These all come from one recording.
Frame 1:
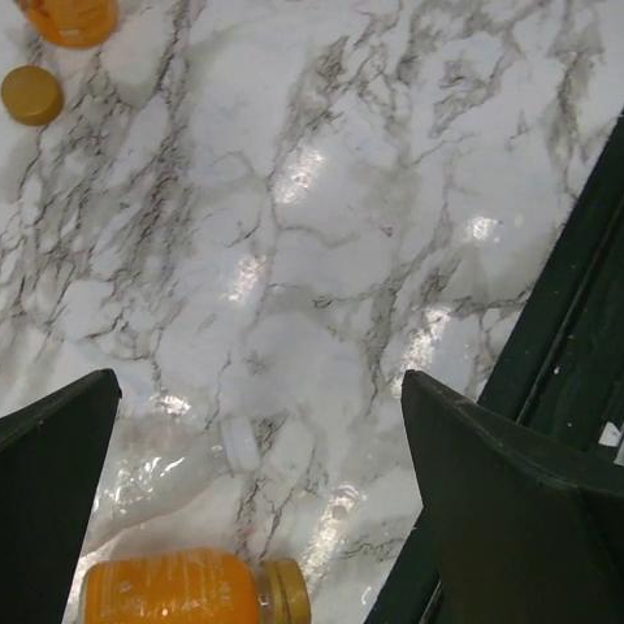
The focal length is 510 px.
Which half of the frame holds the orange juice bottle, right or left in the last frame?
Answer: Left.
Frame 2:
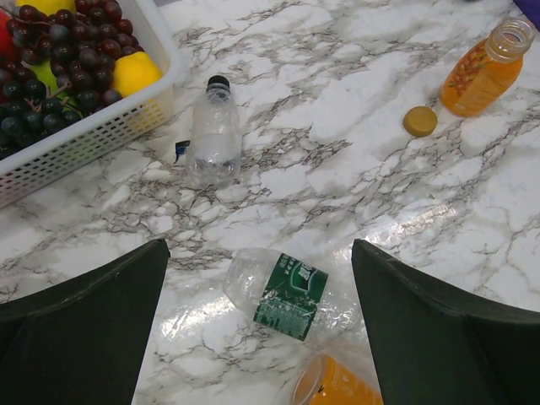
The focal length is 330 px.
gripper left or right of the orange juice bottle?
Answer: Left.
